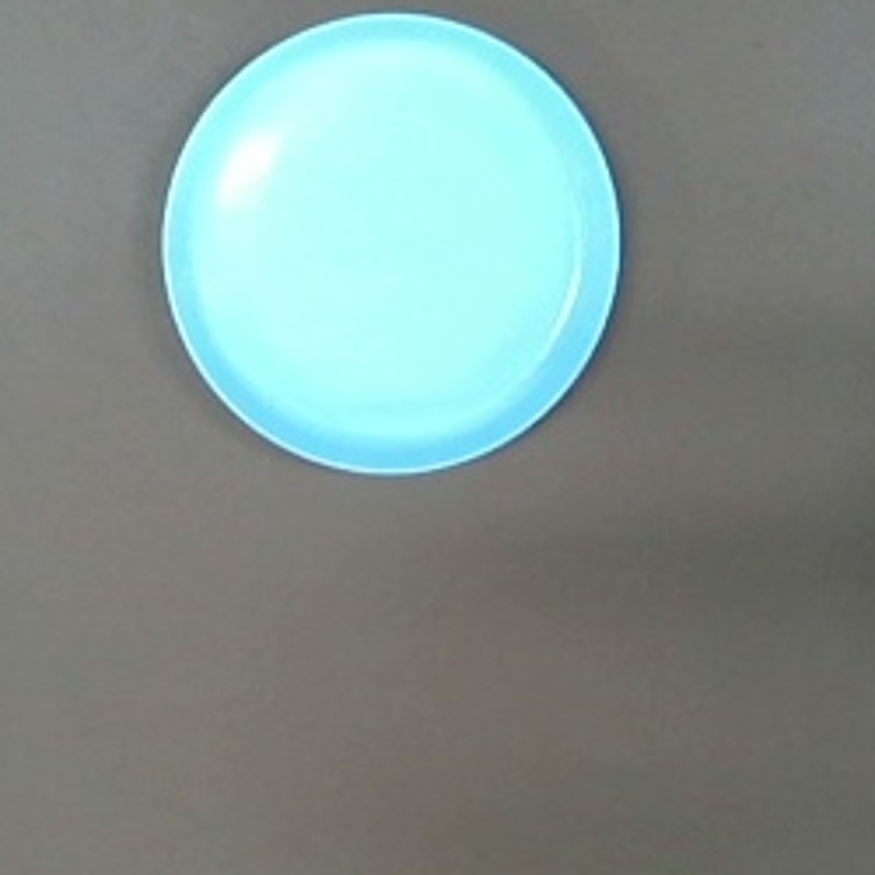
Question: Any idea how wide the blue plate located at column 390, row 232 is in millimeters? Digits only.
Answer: 185

